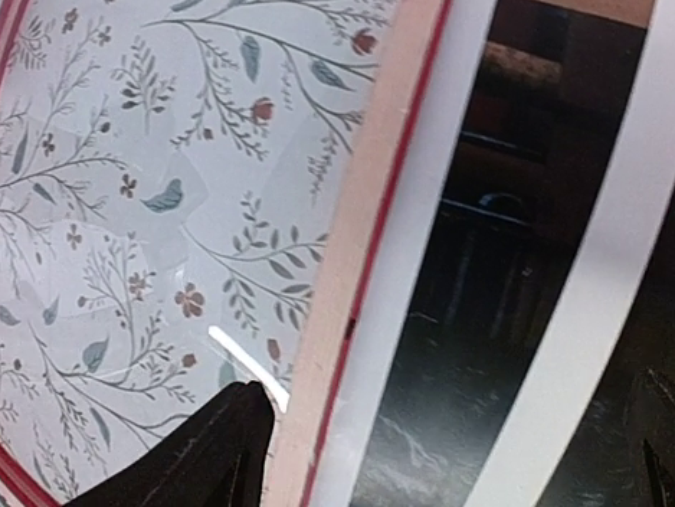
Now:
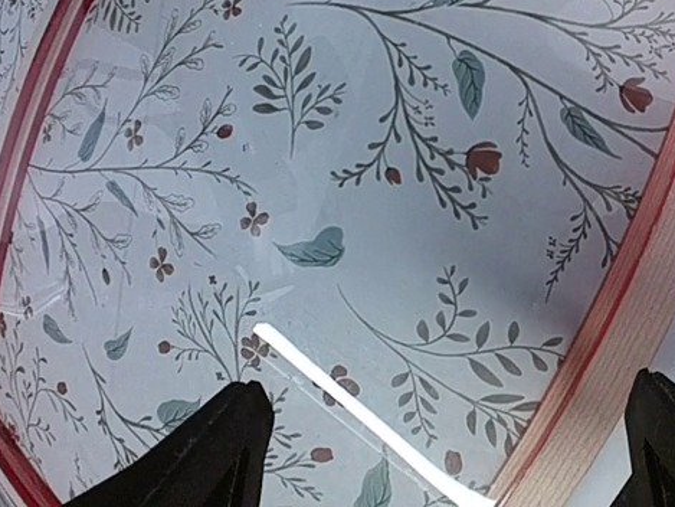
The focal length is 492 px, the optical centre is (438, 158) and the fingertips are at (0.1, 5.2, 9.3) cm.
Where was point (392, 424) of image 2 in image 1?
[228, 323]
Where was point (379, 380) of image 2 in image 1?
[215, 289]
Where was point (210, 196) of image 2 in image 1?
[100, 176]
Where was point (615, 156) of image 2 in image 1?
[350, 89]
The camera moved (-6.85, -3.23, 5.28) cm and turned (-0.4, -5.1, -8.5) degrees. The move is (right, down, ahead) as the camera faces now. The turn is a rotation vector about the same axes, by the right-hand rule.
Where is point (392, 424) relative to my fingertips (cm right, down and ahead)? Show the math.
Same point in image 1: (228, 323)
Lens distortion: too large to triangulate
Depth by eye ≈ 14.9 cm
Right of the camera ≈ -1.6 cm
Down from the camera ≈ 9.0 cm
Offset = (right, down, depth) − fingertips = (-1.6, 9.0, 14.9) − (0.1, 5.2, 9.3) = (-1.7, 3.8, 5.6) cm
Is that point where the fingertips would close? no
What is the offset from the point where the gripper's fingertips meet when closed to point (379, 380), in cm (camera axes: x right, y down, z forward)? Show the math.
Same point in image 1: (215, 289)
Lens distortion: too large to triangulate
Depth by eye ≈ 15.3 cm
Right of the camera ≈ -2.0 cm
Down from the camera ≈ 7.5 cm
Offset = (right, down, depth) − fingertips = (-2.0, 7.5, 15.3) − (0.1, 5.2, 9.3) = (-2.1, 2.3, 6.0) cm
Is that point where the fingertips would close? no
